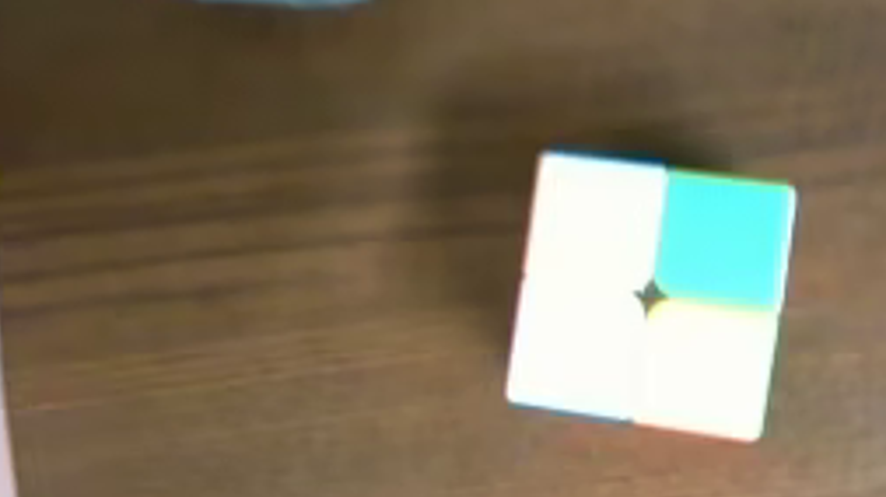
Is the coloured cube's width bigger than 2.9 inches? Reply YES or NO.
Answer: NO
How far away from the viewer does the coloured cube sit? No need to be exact.
Answer: about 9 inches
